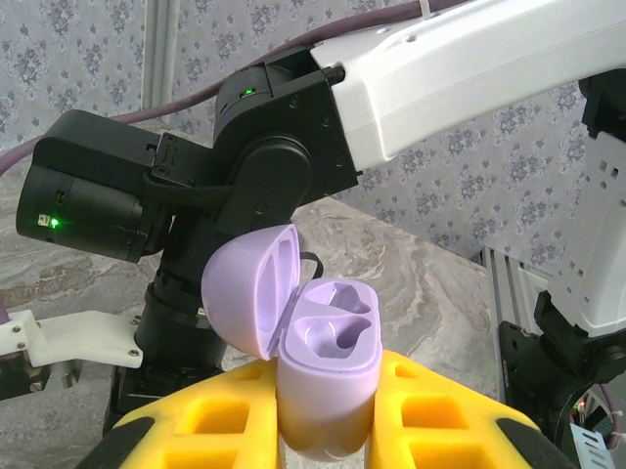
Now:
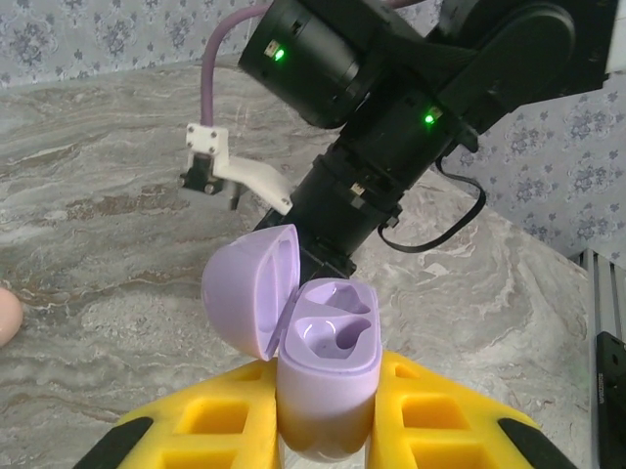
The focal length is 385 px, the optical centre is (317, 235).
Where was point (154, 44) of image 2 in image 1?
[39, 118]
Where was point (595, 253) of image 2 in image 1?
[491, 250]
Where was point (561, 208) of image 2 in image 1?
[456, 215]
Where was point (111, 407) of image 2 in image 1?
out of view
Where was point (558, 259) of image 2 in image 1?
[460, 262]
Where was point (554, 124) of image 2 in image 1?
[433, 144]
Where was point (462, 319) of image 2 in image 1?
hidden
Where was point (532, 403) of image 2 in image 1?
hidden
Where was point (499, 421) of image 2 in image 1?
on the gripper
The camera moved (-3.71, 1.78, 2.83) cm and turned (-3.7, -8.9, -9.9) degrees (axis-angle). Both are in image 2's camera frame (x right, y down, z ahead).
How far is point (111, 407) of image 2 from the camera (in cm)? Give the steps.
Match in image 1: out of view, so can't triangulate
Depth ≈ 24.9 cm
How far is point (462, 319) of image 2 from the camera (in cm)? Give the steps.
Match in image 1: hidden, so can't triangulate
Depth ≈ 42.1 cm
